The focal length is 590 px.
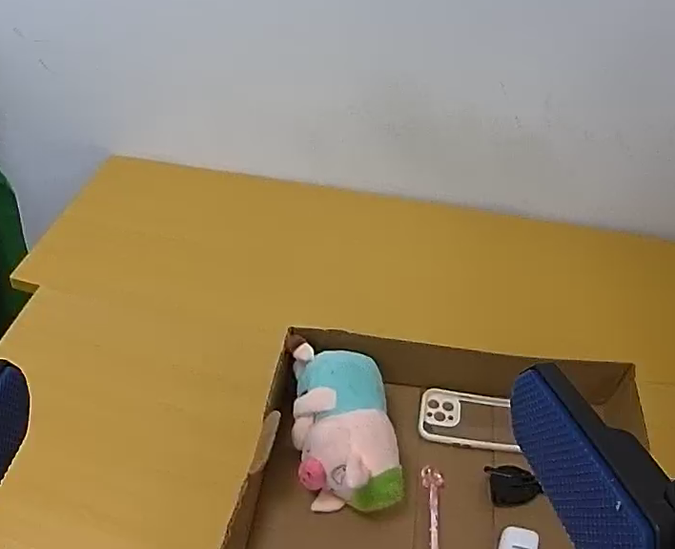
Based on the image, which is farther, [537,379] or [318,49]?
[318,49]

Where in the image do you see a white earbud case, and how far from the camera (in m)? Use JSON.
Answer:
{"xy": [518, 545], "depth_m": 0.565}

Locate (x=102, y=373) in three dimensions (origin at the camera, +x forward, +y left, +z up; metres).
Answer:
(0.710, 0.301, -0.137)

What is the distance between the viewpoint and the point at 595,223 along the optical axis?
1.061m

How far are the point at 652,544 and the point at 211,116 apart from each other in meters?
1.039

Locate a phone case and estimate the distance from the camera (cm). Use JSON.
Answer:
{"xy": [460, 419], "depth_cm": 72.7}

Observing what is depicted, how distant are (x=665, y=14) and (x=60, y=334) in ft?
3.491

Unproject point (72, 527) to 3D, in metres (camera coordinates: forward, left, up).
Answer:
(0.546, 0.275, -0.286)

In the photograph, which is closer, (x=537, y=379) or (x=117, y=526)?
(x=537, y=379)

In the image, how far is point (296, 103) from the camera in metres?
0.977

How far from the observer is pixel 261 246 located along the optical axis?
95.4 centimetres

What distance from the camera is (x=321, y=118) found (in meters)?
0.992

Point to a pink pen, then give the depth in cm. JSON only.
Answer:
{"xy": [434, 529], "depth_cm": 61.0}

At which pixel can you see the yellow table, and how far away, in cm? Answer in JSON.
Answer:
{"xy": [127, 395], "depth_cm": 69.4}

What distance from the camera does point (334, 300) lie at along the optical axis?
2.878ft

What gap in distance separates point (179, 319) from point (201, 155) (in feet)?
1.295

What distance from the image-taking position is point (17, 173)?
1.156 meters

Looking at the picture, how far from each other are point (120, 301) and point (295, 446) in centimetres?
35.9

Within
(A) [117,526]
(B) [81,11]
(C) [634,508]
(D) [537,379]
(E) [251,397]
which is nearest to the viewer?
(C) [634,508]

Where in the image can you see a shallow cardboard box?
[251,510]

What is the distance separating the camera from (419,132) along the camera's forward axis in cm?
98.6

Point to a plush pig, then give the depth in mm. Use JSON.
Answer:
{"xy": [346, 438], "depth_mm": 586}

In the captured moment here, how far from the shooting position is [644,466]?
7.9 centimetres
